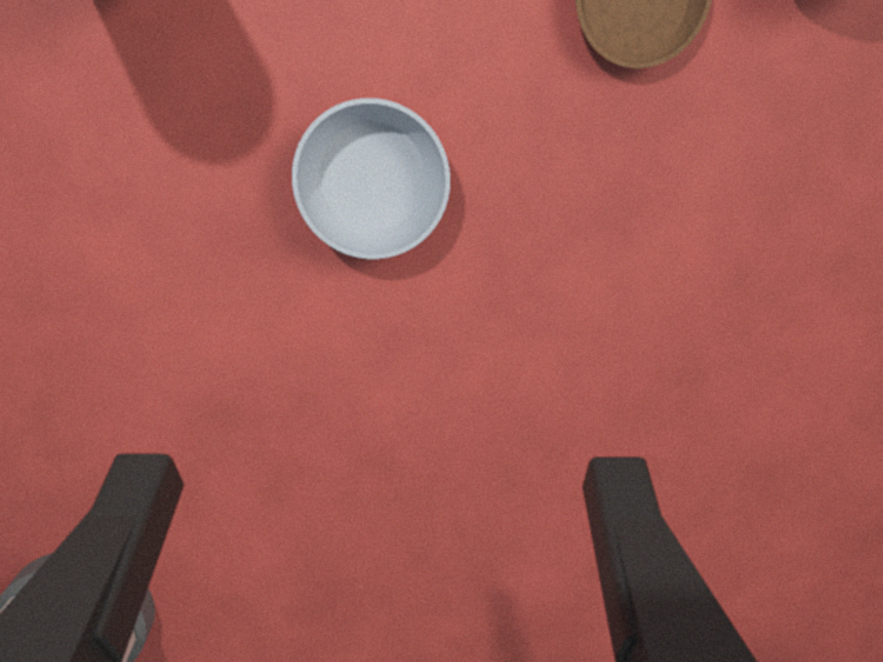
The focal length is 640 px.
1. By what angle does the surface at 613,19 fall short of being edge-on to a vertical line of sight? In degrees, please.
~90 degrees
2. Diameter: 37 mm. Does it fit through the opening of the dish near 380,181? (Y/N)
Y
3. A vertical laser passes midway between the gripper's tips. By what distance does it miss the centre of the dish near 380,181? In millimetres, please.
~28 mm
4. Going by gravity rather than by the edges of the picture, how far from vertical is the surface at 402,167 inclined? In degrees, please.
~90 degrees
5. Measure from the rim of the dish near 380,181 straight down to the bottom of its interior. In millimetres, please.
~24 mm
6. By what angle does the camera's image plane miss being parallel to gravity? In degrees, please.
~70 degrees
